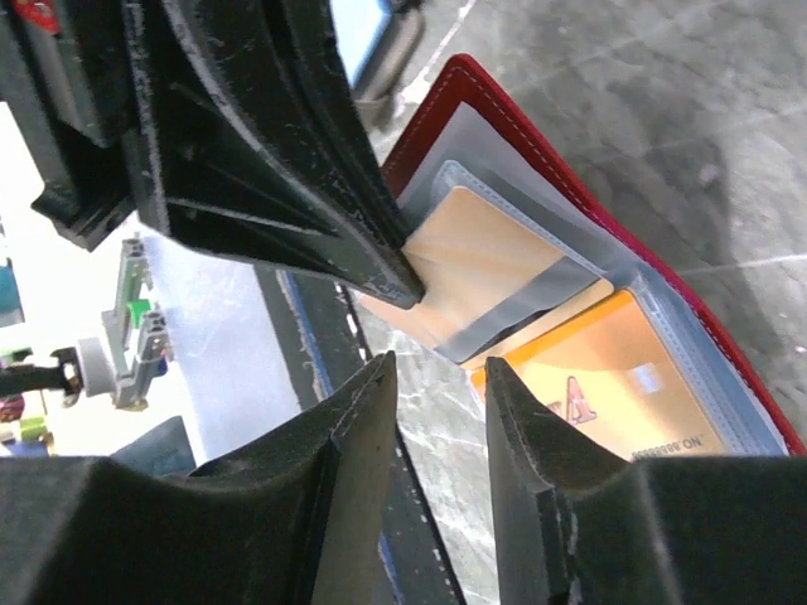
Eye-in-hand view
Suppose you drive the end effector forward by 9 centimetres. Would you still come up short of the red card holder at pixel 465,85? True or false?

false

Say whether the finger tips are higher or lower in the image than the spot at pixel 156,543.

higher

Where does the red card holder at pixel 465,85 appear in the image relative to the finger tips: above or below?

above

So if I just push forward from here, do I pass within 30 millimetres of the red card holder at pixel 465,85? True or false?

false

